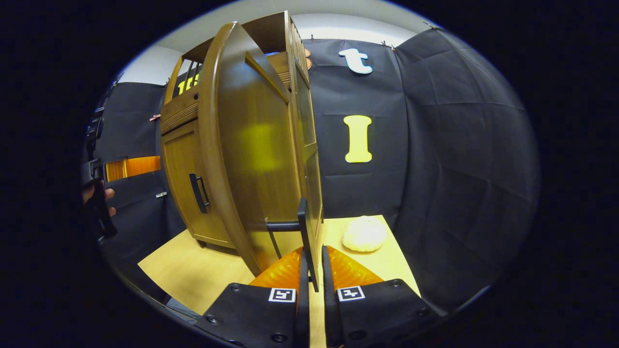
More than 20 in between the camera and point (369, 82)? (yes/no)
no
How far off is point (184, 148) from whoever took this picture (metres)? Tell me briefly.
The range from the camera to point (184, 148) is 0.113 m.
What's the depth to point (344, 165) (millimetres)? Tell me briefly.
Measured from the camera, point (344, 165) is 315 mm away.
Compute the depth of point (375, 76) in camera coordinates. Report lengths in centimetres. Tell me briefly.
The distance from the camera to point (375, 76) is 25.9 cm.
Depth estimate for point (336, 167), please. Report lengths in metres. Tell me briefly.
Point (336, 167) sits 0.318 m from the camera.
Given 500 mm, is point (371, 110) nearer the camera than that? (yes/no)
yes
